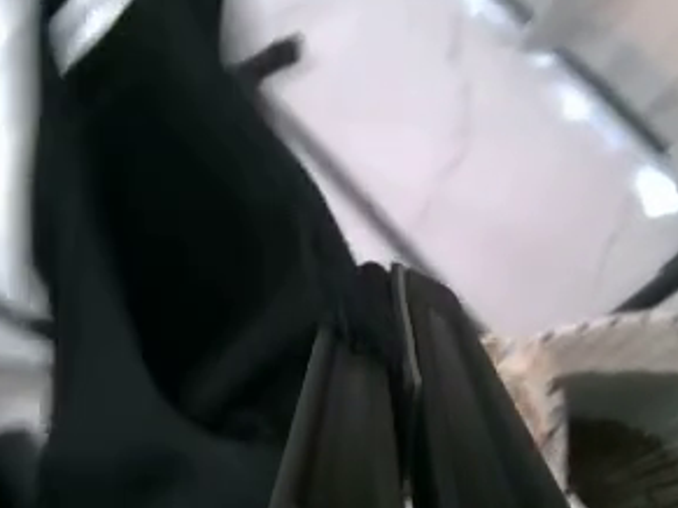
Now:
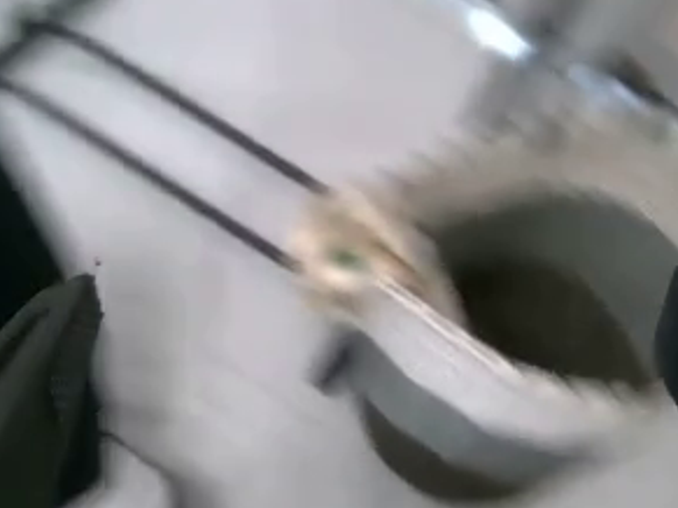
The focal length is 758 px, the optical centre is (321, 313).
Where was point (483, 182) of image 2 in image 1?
[625, 350]
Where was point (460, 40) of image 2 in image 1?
[620, 187]
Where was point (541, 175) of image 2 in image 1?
out of view
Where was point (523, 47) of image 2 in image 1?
out of view
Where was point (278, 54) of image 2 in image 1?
[442, 157]
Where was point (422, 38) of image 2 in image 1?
[584, 176]
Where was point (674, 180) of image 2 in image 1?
out of view
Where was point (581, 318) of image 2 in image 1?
out of view
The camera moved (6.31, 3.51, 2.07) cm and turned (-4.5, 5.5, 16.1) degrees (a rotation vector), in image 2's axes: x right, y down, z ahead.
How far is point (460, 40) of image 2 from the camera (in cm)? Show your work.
Match in image 1: (620, 187)
Lens distortion: small
Without the rotation = (620, 187) rotated by (4.5, -5.5, -16.1) degrees = (491, 63)
Parallax in x = 491 - 460 = 31 px
Pixels from centre = 491 - 321 = 170 px
Depth = (focal length * move right - pixels from centre * move ahead) / parallax = (758 * 6.31 - 170 * 2.07) / 31 = (4782.98 - 351.9) / 31 = 4431.08 / 31 = 142.9 cm
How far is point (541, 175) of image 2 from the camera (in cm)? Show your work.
Match in image 1: out of view, so can't triangulate
Depth ≈ 84.6 cm
